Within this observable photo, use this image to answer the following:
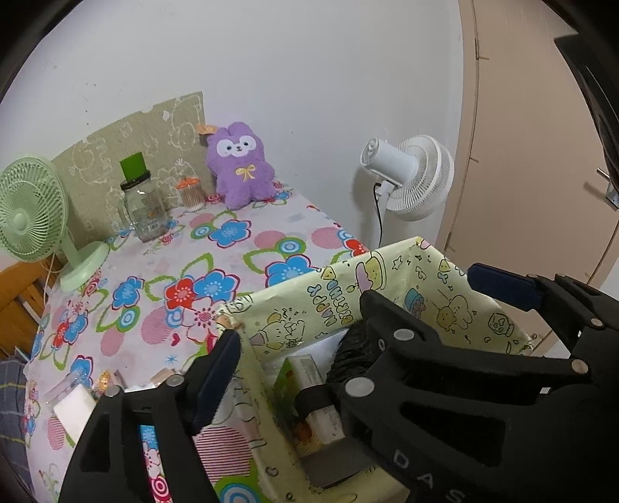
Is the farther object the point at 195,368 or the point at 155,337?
the point at 155,337

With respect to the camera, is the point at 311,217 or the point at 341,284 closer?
the point at 341,284

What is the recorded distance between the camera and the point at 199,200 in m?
0.499

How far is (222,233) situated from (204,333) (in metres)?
0.218

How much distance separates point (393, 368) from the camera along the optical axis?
6.7 cm

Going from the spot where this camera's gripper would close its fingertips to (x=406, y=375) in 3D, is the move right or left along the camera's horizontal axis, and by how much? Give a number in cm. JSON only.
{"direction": "right", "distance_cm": 3.0}

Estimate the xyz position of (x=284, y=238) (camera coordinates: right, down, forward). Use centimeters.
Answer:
(-4.6, -5.3, 39.2)

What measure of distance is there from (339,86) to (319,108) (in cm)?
10.3

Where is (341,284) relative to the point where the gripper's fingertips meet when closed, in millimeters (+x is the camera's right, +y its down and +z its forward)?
(25, -23, 64)

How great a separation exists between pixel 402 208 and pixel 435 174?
147mm

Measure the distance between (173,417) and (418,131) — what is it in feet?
3.410

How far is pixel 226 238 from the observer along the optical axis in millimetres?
400

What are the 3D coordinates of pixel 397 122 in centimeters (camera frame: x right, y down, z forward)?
(30.7, -53.6, 70.0)

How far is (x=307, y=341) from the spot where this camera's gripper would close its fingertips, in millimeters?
89

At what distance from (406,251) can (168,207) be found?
0.583 meters

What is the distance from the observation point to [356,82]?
1.809 feet

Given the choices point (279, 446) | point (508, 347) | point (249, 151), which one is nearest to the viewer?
point (279, 446)

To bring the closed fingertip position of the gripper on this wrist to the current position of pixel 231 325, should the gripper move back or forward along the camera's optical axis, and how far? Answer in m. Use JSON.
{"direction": "forward", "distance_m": 0.026}

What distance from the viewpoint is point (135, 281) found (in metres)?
0.330

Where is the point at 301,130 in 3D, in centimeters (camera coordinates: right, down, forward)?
(-3.0, -39.1, 58.7)

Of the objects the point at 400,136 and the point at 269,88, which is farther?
the point at 400,136

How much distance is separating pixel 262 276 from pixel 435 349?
27.9 centimetres

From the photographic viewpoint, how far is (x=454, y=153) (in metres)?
0.896

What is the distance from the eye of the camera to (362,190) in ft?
2.693

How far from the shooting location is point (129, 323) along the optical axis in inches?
10.39

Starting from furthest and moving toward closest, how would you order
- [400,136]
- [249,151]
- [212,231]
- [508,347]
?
1. [400,136]
2. [249,151]
3. [212,231]
4. [508,347]

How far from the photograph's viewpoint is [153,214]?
0.397 m
